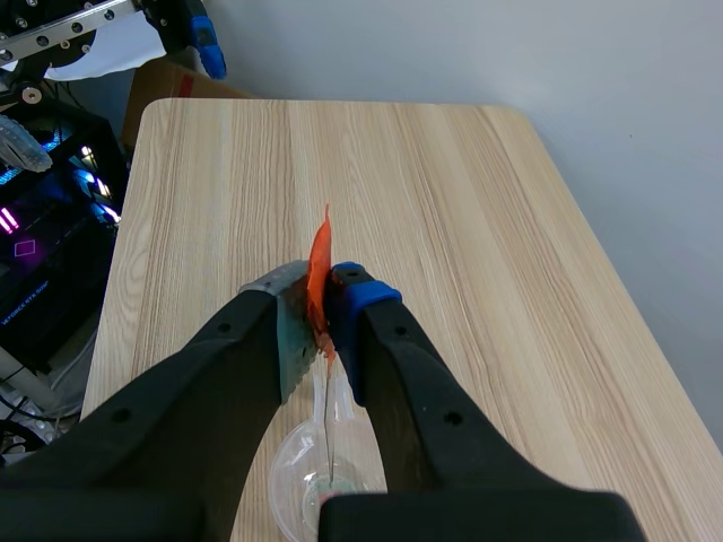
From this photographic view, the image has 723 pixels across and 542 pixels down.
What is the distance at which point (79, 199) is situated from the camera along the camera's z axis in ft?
3.683

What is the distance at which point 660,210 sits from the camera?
2.445 feet

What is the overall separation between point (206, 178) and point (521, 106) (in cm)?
51.6

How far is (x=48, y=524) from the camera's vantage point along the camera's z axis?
43 mm

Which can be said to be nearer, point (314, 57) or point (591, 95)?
point (591, 95)

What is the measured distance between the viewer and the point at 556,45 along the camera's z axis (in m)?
0.645

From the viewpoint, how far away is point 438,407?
0.221 ft

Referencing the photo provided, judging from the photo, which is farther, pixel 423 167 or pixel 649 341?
pixel 423 167

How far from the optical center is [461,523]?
0.138 ft

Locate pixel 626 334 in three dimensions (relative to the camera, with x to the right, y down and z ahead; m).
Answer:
(0.297, 0.076, 0.505)

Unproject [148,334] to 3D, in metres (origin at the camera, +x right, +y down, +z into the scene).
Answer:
(-0.216, 0.065, 0.431)

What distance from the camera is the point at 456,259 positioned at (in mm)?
538

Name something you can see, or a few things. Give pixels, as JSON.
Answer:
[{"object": "strip", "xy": [329, 424]}, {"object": "clear beaker", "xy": [296, 487]}]

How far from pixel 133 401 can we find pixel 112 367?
1.332 ft

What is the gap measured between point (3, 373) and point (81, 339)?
0.256 metres

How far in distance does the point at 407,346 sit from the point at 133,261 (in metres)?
0.473

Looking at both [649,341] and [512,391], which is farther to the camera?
[649,341]

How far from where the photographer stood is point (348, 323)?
0.103 metres
